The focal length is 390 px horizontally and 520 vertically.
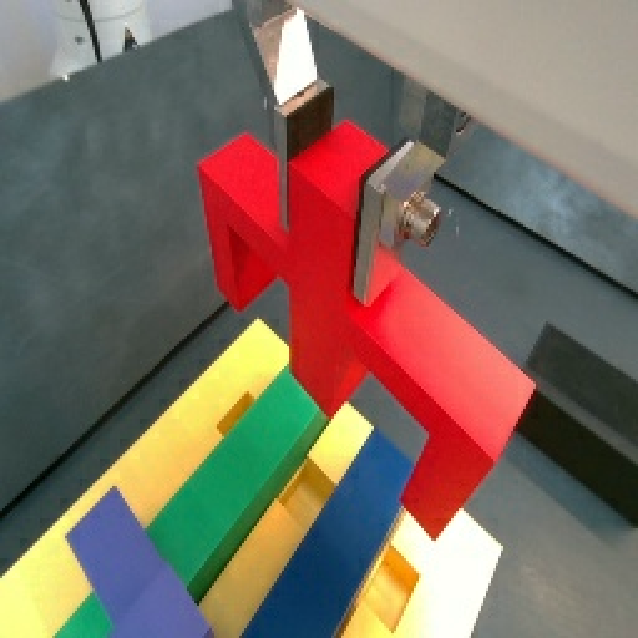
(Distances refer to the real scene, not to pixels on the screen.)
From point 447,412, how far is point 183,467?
0.209 m

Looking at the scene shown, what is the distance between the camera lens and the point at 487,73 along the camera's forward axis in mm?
65

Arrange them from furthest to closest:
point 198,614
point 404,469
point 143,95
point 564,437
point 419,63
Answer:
point 143,95 > point 564,437 > point 404,469 > point 198,614 > point 419,63

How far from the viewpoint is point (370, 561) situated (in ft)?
0.732

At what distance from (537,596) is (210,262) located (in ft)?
1.206

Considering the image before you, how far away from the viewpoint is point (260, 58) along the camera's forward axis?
117 mm

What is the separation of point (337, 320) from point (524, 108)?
9.7 centimetres

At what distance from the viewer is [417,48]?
2.86 inches

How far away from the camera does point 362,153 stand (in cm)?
13.8

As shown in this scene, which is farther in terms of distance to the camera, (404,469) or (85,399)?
(85,399)

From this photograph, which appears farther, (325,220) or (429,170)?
(325,220)

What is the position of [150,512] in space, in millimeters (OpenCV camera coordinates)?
(-108, 96, 260)

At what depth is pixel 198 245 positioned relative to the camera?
16.17 inches

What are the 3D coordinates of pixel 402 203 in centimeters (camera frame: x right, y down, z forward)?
(2.5, -2.4, 10.6)

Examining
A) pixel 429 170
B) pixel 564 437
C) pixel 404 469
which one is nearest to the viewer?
pixel 429 170

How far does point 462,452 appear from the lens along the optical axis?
5.16 inches

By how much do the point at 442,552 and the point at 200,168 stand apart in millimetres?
228

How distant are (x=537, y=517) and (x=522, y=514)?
1.2 centimetres

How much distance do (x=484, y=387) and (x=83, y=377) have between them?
13.13 inches

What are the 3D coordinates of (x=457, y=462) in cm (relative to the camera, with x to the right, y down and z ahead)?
(5.1, 3.7, 13.5)

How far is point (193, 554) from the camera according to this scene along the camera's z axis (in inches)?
8.71

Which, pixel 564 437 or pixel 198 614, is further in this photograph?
pixel 564 437

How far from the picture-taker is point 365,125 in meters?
0.566
